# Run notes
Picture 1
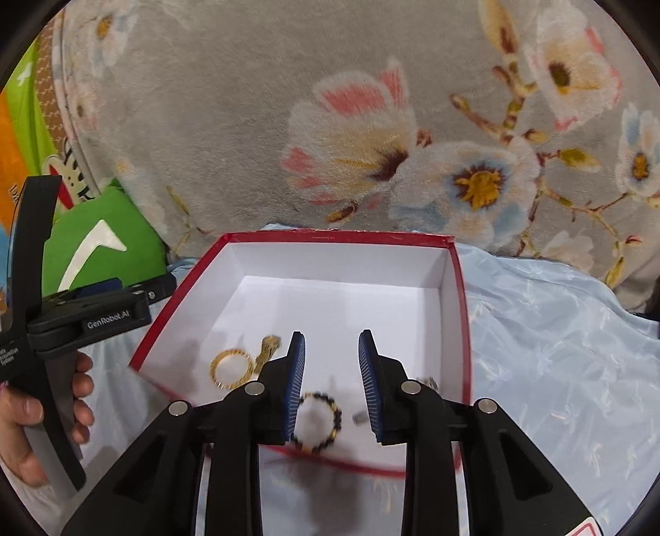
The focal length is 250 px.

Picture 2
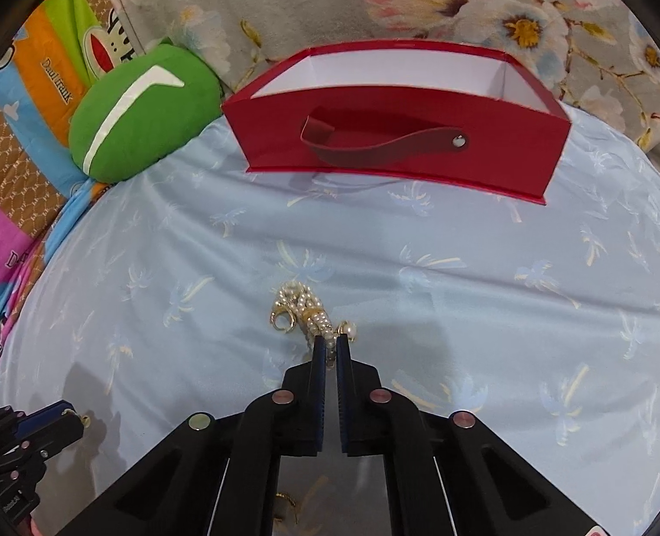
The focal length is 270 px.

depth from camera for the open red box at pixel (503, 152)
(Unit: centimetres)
Its depth is about 17.4 centimeters.
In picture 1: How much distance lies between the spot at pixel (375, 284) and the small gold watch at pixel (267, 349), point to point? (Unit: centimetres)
~17.1 centimeters
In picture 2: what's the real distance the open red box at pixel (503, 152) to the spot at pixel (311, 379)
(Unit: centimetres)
They're about 22.1 centimeters apart.
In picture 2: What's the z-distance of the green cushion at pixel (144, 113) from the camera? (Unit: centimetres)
About 35.8 centimeters.
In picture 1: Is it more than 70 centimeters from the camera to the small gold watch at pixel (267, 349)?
No.
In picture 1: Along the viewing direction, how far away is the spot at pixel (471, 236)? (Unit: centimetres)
Roughly 33.2 centimeters.
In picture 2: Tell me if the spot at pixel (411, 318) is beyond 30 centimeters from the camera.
No.
